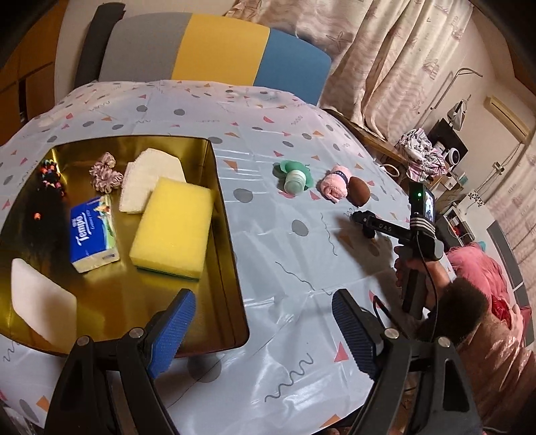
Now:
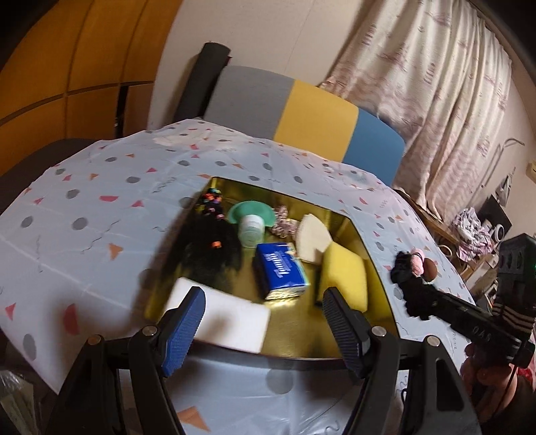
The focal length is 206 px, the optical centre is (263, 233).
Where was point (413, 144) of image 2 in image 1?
[343, 61]
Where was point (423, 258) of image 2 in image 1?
[348, 177]
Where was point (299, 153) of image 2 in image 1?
[200, 85]
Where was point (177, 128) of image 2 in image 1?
[66, 101]
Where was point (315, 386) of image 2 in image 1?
hidden
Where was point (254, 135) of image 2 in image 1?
[148, 80]
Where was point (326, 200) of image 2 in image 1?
[212, 127]
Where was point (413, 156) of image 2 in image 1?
[344, 73]
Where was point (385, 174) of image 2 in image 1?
[308, 93]
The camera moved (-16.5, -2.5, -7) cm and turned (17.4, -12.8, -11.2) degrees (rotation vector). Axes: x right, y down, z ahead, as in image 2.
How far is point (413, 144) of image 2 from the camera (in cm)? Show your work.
Same point in image 1: (343, 61)
Lens distortion: too large to triangulate
Estimated depth ≈ 101.0 cm
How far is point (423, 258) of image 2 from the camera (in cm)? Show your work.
Same point in image 1: (348, 177)
Lens distortion: too large to triangulate
Estimated depth ≈ 46.4 cm
